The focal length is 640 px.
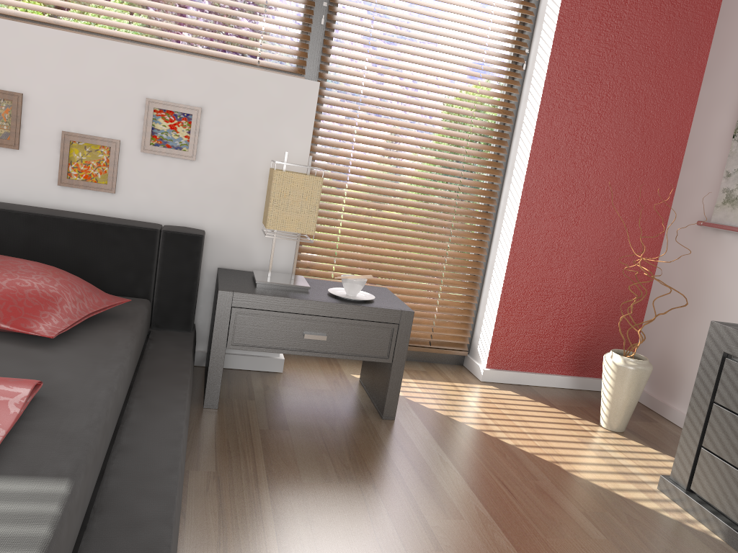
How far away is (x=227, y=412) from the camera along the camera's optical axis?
221 cm

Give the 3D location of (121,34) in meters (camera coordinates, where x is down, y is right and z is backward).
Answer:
(-0.97, -0.99, -2.57)

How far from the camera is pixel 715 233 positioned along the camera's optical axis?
2.82 meters

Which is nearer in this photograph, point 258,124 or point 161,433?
point 161,433

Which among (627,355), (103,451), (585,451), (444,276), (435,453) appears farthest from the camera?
(444,276)

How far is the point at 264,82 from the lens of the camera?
2.46m

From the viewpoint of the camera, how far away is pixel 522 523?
1805mm

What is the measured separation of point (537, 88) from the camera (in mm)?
2887

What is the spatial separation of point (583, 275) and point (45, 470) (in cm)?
256

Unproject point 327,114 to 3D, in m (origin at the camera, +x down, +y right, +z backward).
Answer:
(-0.73, -0.19, -2.88)

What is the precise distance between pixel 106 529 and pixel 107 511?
6 centimetres

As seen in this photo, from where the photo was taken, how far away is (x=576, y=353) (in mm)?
3154

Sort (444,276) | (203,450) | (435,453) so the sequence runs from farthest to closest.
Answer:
(444,276)
(435,453)
(203,450)

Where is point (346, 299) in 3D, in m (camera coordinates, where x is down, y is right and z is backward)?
(0.09, -0.08, -2.33)

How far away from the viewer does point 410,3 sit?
2862mm

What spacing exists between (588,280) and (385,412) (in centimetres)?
132

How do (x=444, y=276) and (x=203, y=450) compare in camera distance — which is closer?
(x=203, y=450)

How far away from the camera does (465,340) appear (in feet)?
10.5

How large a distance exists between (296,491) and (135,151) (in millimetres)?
1417

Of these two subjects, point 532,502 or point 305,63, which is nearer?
point 532,502

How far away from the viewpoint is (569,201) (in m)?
2.98

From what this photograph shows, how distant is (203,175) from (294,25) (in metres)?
0.78

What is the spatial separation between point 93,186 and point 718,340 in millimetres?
2238
